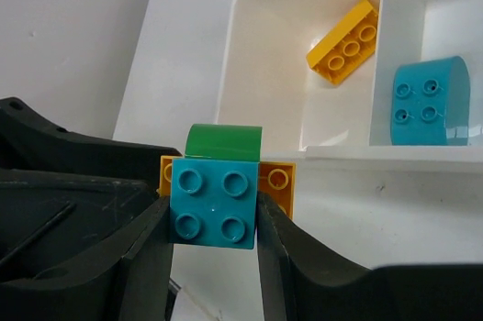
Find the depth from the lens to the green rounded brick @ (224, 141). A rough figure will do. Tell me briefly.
6 inches.
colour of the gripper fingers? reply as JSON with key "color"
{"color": "black"}
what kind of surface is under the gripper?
It's a plain, light grey-white surface with a white compartmented bin on it.
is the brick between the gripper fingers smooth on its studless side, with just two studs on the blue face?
No, the blue face has four studs.
